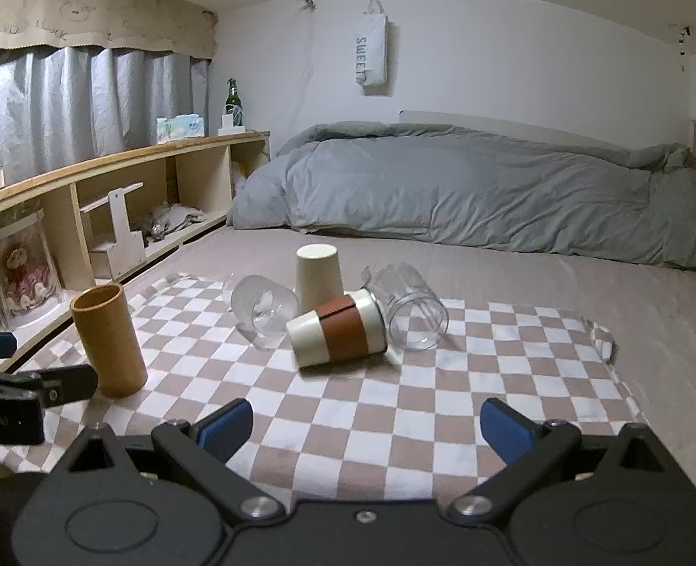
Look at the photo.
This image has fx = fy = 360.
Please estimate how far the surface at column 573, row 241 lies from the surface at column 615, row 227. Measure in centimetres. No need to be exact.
17
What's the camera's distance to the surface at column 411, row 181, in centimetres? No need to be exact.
108
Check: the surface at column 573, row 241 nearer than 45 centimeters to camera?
no
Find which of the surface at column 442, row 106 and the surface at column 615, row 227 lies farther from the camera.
surface at column 442, row 106
